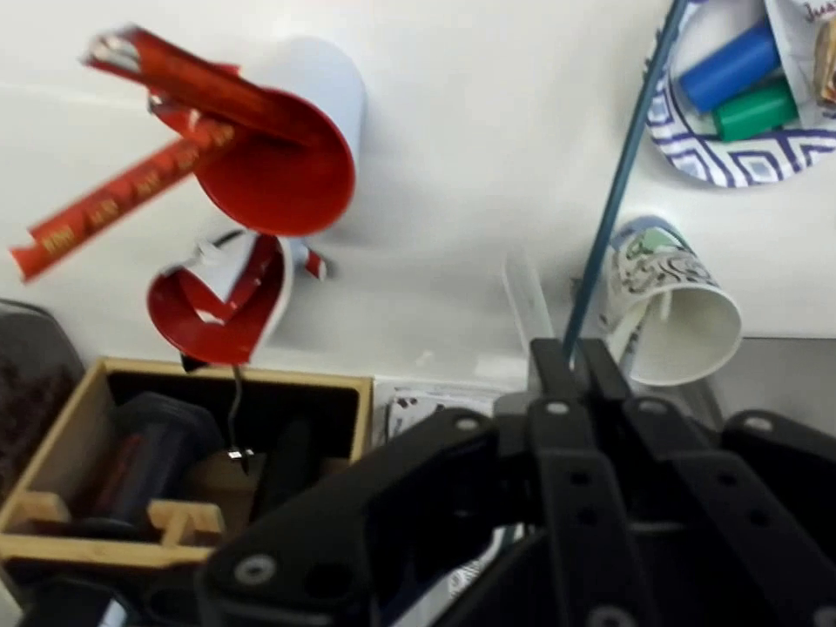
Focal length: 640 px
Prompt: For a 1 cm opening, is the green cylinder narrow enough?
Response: No.

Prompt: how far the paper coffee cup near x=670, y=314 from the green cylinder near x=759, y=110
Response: 14.6 cm.

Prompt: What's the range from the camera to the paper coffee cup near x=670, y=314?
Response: 46.0 cm.

